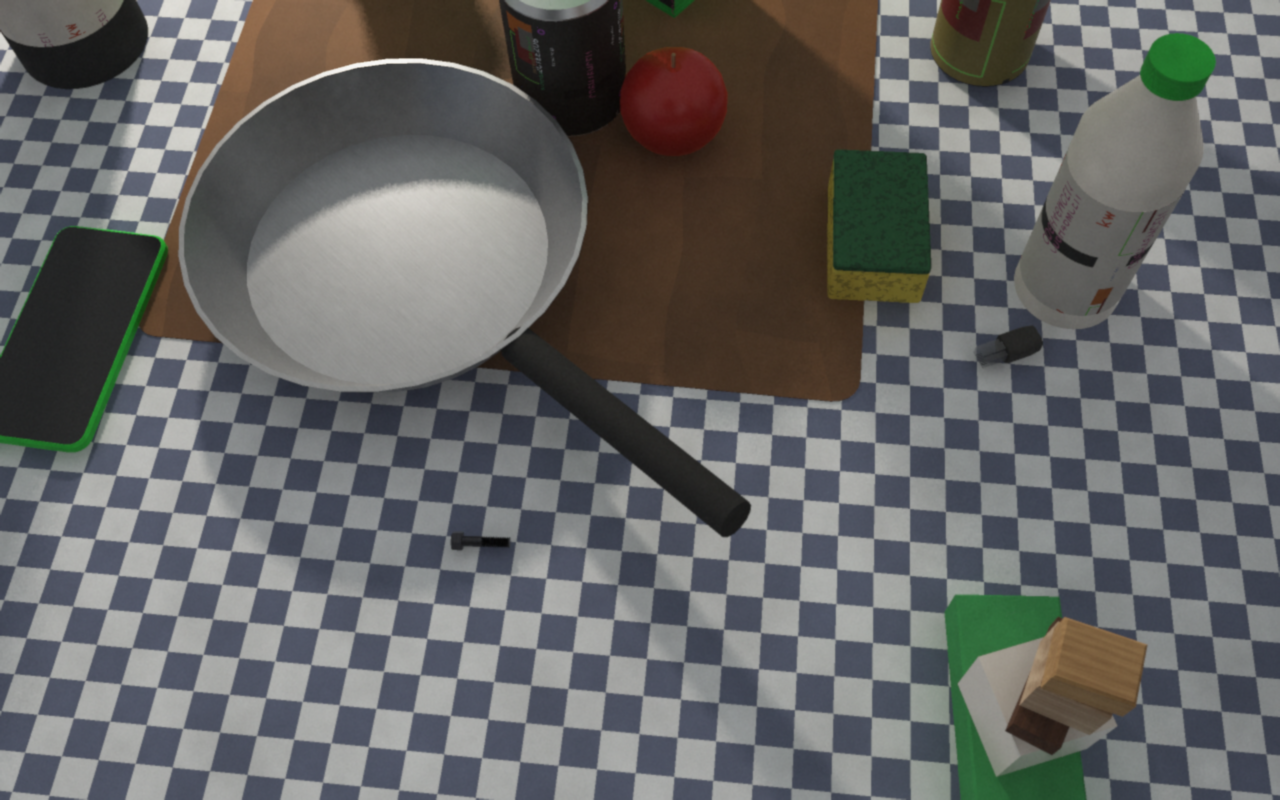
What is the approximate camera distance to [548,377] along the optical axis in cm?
66.1

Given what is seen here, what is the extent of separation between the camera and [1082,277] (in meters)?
0.679

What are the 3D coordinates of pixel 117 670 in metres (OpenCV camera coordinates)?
(-0.274, 0.142, 0.642)

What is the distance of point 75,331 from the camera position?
731 millimetres

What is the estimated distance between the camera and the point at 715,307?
2.417 ft

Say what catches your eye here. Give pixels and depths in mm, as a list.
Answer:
- bottle (1116,188): 613 mm
- bolt (477,541): 663 mm

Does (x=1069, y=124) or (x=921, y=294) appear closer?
(x=921, y=294)

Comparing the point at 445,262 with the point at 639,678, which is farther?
the point at 445,262

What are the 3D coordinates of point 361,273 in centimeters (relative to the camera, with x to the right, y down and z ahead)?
(-17.0, -7.7, 75.0)

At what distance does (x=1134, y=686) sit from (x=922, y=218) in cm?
32.2

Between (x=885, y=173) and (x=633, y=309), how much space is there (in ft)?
0.562

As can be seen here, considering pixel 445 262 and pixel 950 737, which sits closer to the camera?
pixel 950 737

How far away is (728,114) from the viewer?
807 mm

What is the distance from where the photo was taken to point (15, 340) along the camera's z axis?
0.729 metres

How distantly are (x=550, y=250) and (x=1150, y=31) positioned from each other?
1.441ft

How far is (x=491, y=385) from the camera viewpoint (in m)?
0.717

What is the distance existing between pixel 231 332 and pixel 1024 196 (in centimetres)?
48.7

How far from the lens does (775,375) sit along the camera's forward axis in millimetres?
714
